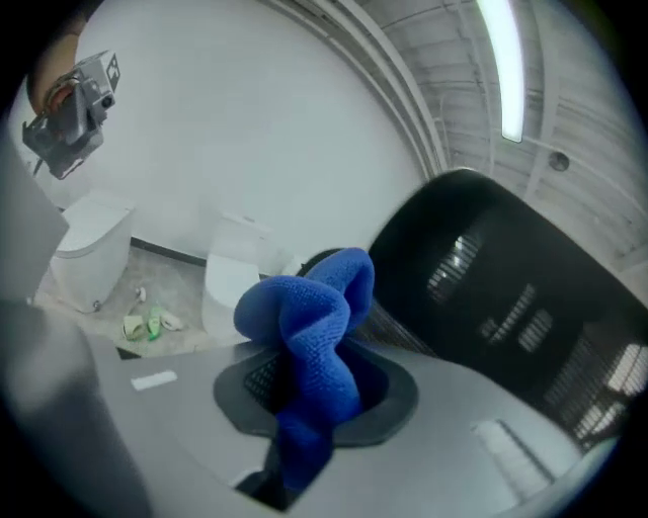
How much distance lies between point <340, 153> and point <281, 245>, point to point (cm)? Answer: Just about 118.5 centimeters.
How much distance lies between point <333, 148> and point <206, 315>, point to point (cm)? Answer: Just about 180.2 centimeters.
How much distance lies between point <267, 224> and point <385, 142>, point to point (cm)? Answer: Just about 174.4 centimeters.
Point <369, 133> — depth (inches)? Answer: Roughly 56.6 inches from the viewpoint.
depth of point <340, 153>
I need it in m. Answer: It's 1.438 meters away.
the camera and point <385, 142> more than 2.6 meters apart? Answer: No.
